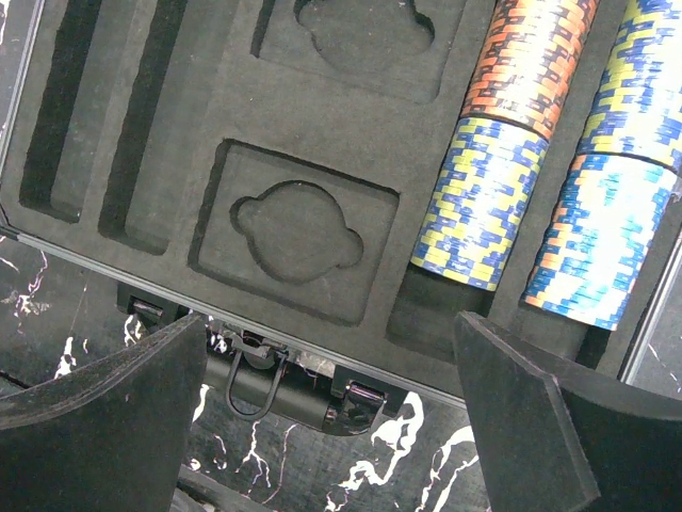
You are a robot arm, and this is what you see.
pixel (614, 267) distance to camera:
18.2 centimeters
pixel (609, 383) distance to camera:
8.6 centimeters
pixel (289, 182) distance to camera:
23.5 centimeters
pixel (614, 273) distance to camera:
18.2 centimeters
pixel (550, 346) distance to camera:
22.4 centimeters
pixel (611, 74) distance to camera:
19.0 centimeters
